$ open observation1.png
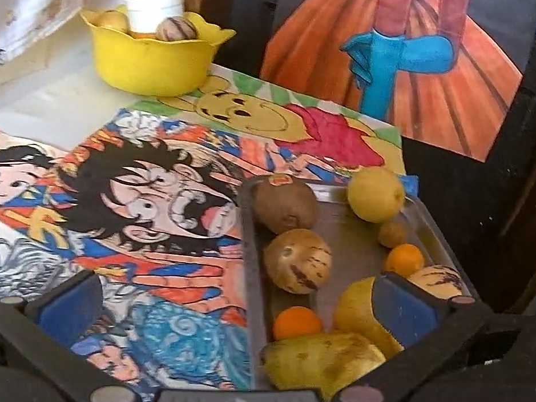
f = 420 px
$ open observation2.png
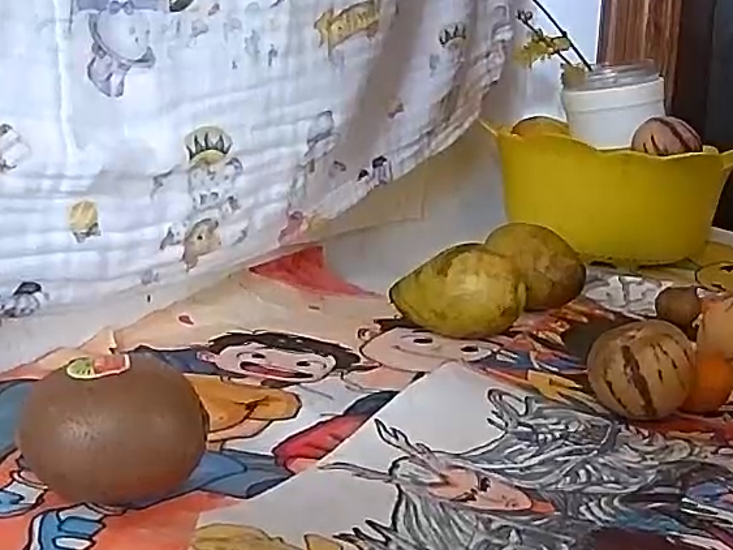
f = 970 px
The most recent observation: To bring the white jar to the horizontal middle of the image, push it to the left.
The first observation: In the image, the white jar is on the left.
